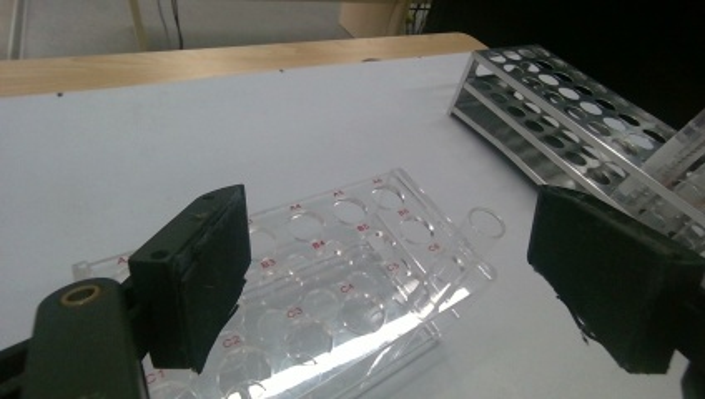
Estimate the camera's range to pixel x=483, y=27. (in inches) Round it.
49 in
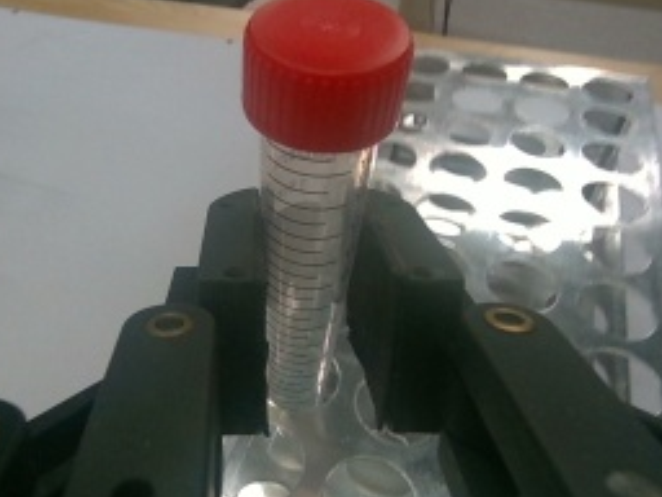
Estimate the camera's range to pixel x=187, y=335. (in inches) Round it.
3 in
